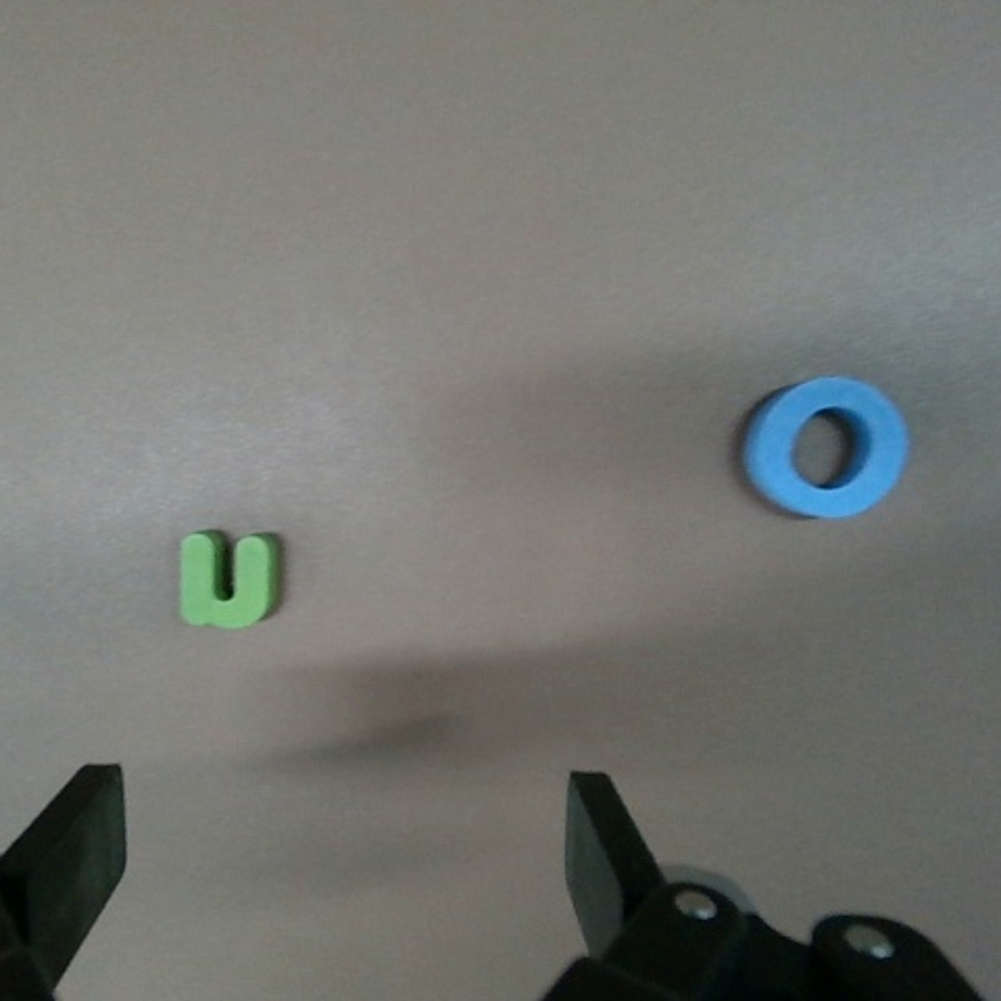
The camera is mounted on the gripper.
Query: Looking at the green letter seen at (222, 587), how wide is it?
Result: 2.6 centimetres
